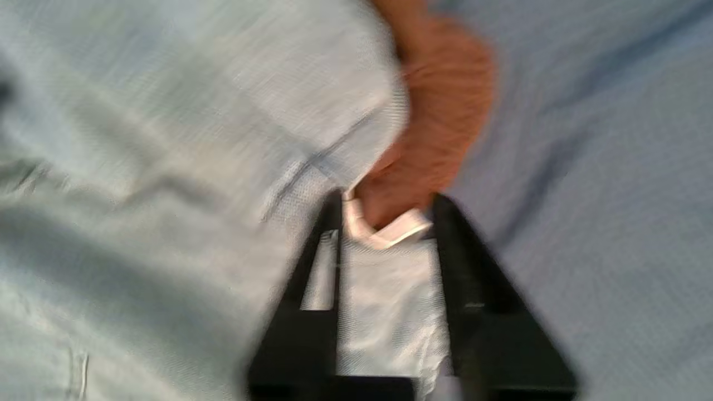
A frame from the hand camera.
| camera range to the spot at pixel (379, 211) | 17.2 cm |
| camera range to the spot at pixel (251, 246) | 19.2 cm |
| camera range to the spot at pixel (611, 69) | 17.8 cm |
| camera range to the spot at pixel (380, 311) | 21.1 cm |
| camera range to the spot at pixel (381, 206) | 17.2 cm |
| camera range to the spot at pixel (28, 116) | 14.1 cm |
